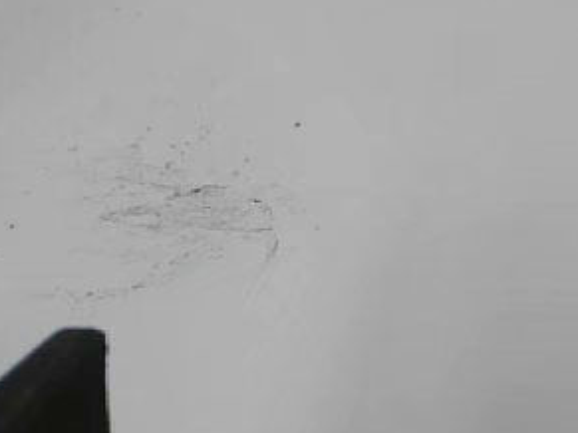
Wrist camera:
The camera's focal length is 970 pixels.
Say whether the spot at (358, 406) is located less than 300mm from the camera that shot this. Format: JSON

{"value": false}

Depth-wise, which is further back, the spot at (144, 394) or the spot at (259, 100)? Format: JSON

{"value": "spot at (259, 100)"}

Which of the spot at (134, 173) and the spot at (430, 412) is the camera farther from? Format: JSON

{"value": "spot at (134, 173)"}

I want to know how far the spot at (430, 412) is from the spot at (259, 100). Give it in millimetres. Format: JSON

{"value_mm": 167}

Is the spot at (443, 318) at less than 900mm from the camera? Format: JSON

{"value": true}

What depth does the camera see the spot at (511, 56) at, in millimetres? Format: JSON

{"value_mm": 471}

Say how far the spot at (144, 394) is from the spot at (443, 318). Give it in millimetres. Format: JSON

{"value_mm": 119}

